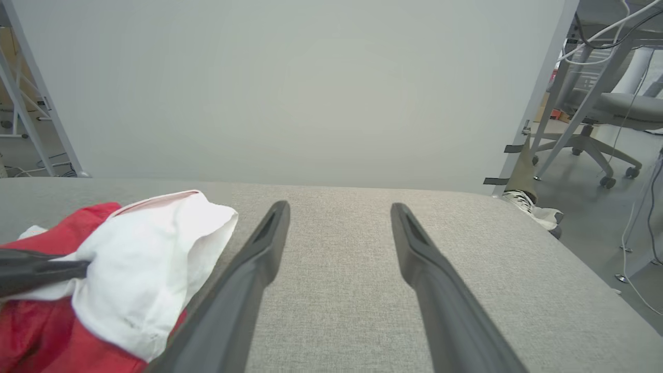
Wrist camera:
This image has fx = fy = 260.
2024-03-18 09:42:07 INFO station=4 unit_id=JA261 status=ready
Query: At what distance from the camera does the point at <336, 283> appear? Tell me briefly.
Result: Somewhere near 252 mm.
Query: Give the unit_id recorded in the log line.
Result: JA261
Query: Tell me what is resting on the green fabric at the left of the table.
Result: The fabric at the left is red and white rather than green, and a dark gripper-like object is touching it.
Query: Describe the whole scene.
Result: Two grey gripper fingers reach over a table with a plain greyish-beige surface, with red and white fabric at the left touched by a dark object. A pale upright panel stands behind the table. Beyond it on the right are an office chair, a shoe and some cables on a grey floor.
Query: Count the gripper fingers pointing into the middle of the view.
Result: There are two gripper fingers pointing into the middle of the view.
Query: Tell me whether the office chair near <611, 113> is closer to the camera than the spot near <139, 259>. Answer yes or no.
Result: No
